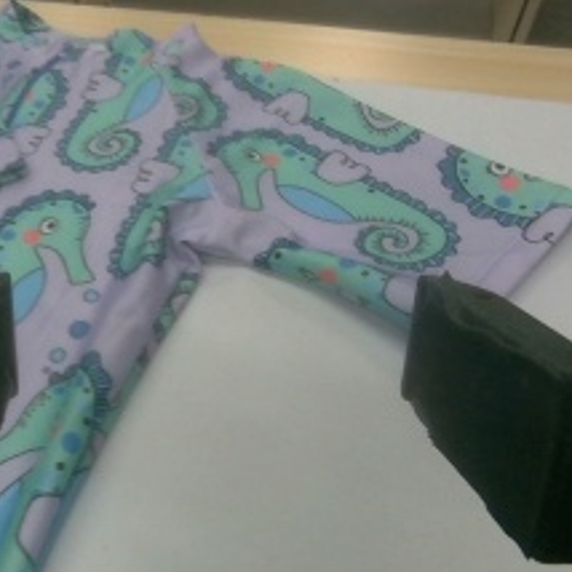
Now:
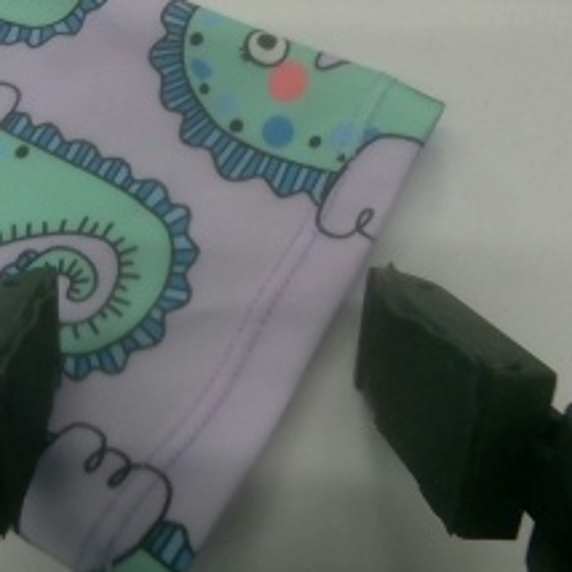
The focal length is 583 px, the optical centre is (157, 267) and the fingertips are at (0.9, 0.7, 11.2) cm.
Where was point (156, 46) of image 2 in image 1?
[442, 161]
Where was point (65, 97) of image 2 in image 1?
[393, 174]
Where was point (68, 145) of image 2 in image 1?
[394, 191]
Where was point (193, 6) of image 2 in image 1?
[462, 149]
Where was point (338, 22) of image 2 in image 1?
[535, 167]
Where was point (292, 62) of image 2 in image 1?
[512, 176]
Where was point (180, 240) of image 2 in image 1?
[450, 233]
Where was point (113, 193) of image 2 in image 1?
[417, 212]
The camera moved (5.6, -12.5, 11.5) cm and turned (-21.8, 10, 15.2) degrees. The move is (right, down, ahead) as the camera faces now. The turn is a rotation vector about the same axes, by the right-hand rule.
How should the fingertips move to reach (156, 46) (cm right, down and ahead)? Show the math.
Same point in image 1: (442, 161)
Lens distortion: small
Without the rotation = (442, 161) rotated by (21.8, -10, -15.2) degrees = (291, -150)
Parallax in y = -150 − 46 = -196 px
Pixels from centre = -150 − 267 = -417 px
Depth = (focal length × move down − pixels from centre × move ahead) / parallax = (583 × (-12.5) − (-417) × 11.5) / (-196) = (-7287.5 − (-4795.5)) / (-196) = -2492 / (-196) = 12.7 cm
Right of the camera = (x − centre x) × depth / focal length = (156 − 157) × 12.7 / 583 = 0.0 cm
Down from the camera = (y − centre y) × depth / focal length = (46 − 267) × 12.7 / 583 = -4.8 cm
From the fingertips = (right, down, depth) − fingertips = (0.0, -4.8, 12.7) − (0.9, 0.7, 11.2) = (-0.9, -5.5, 1.5) cm
Would closing now pinch that exact spot? no
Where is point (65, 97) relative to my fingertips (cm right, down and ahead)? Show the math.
Same point in image 1: (393, 174)
Lens distortion: small
Without the rotation = (393, 174) rotated by (21.8, -10, -15.2) degrees = (243, -122)
Parallax in y = -122 − 97 = -219 px
Pixels from centre = -122 − 267 = -389 px
Depth = (focal length × move down − pixels from centre × move ahead) / parallax = (583 × (-12.5) − (-389) × 11.5) / (-219) = (-7287.5 − (-4473.5)) / (-219) = -2814 / (-219) = 12.8 cm
Right of the camera = (x − centre x) × depth / focal length = (65 − 157) × 12.8 / 583 = -2.0 cm
Down from the camera = (y − centre y) × depth / focal length = (97 − 267) × 12.8 / 583 = -3.7 cm
From the fingertips = (right, down, depth) − fingertips = (-2.0, -3.7, 12.8) − (0.9, 0.7, 11.2) = (-2.9, -4.4, 1.6) cm
Would closing now pinch that exact spot? no
